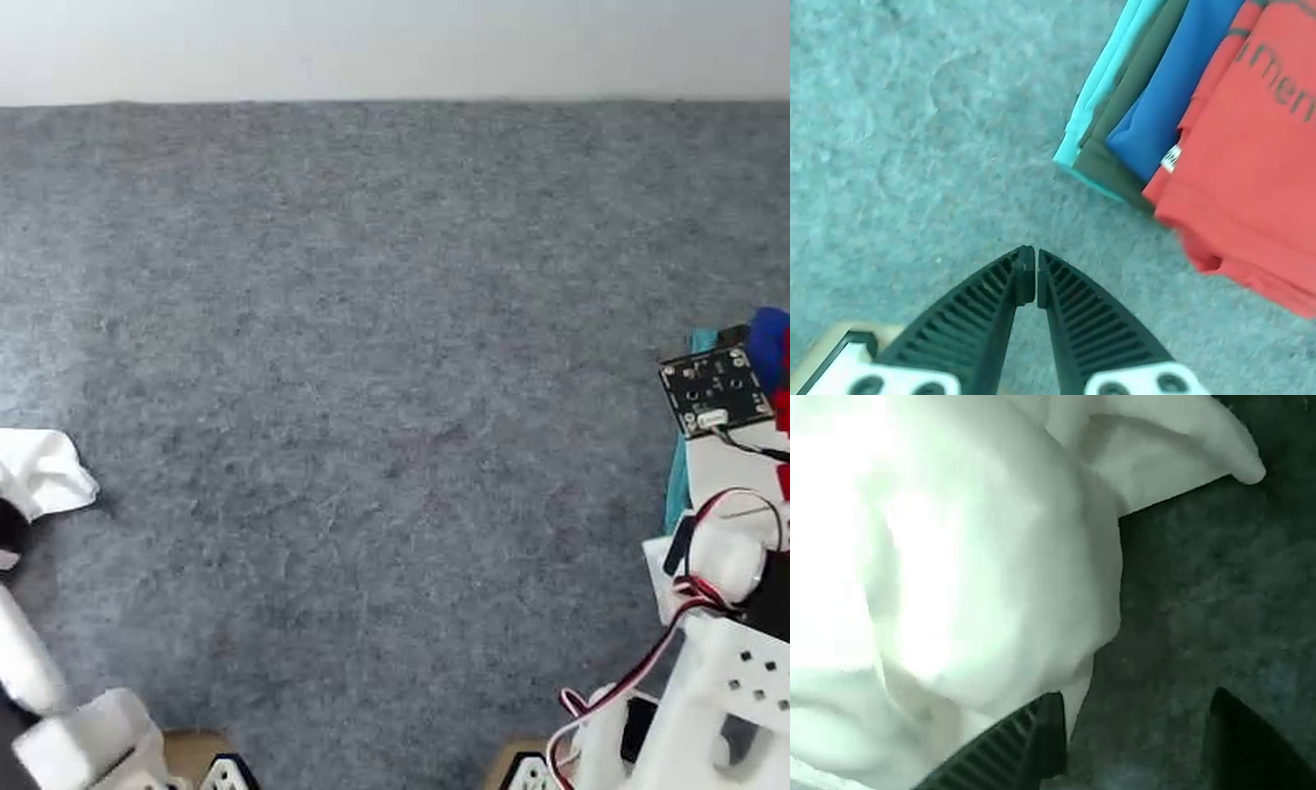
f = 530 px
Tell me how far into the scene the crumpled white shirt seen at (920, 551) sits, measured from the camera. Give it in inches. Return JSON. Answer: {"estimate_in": 5.2}
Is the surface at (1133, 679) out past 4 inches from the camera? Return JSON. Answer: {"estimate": true}
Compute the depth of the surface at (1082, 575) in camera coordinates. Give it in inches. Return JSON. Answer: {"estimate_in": 5.1}
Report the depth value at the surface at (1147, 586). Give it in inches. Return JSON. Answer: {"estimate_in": 7.0}
